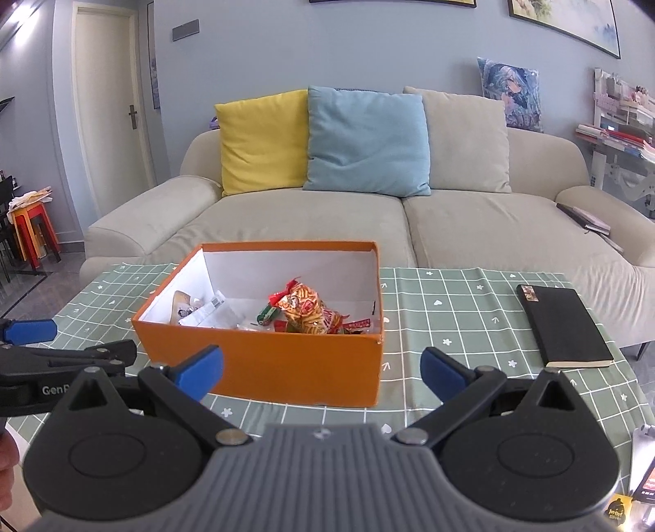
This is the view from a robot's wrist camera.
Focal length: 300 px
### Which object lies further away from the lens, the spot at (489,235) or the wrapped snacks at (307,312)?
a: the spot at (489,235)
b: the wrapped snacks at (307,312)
a

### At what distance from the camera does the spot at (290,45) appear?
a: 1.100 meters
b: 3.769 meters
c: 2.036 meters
a

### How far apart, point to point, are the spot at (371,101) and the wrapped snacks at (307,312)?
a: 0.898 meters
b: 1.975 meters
a

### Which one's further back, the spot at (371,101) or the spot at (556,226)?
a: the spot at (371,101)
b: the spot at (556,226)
a

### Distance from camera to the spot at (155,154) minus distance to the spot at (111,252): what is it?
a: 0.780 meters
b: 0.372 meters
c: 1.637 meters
c

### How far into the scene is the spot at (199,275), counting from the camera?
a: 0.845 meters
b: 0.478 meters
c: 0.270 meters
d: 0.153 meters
b

